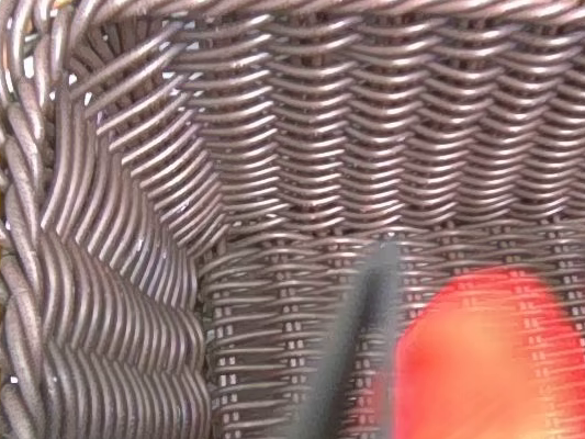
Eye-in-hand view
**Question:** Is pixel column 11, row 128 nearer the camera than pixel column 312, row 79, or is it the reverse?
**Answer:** pixel column 11, row 128

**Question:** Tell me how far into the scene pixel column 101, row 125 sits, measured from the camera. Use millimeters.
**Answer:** 175 mm

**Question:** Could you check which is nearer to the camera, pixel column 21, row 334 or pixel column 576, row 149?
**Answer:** pixel column 21, row 334

